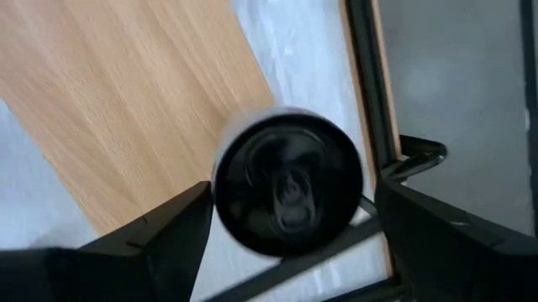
Lining my fingers up with the upright can at (288, 181) takes a sideways move of 3 millimeters to the left.
To bring the jaws onto the upright can at (288, 181) vertically in the wrist view, the gripper should travel 13 millimeters up.
As far as I can tell, the upright can at (288, 181) is 95 millimeters from the camera.
